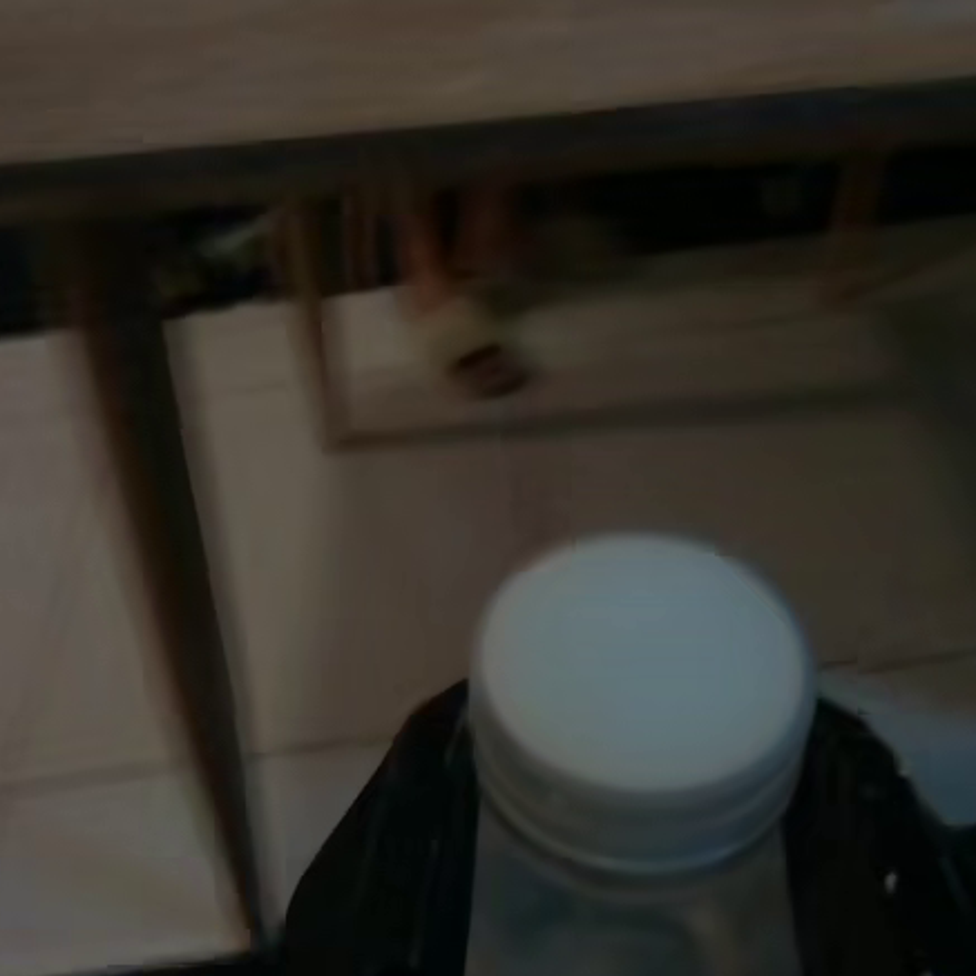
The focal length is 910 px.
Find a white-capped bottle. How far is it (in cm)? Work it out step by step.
Pixel: (639, 735)
Opposite edges: (483, 802), (784, 808)
Apparent size = sqrt((784 - 483)^2 + (808 - 802)^2) = 301 px
Physical size: about 2.6 cm
Distance from the camera = focal length * physical size / apparent size = 910 * 2.6 / 301 = 7.9 cm
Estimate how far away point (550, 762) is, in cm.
7.4
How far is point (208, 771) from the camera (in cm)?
72.1
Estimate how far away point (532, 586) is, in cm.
8.6
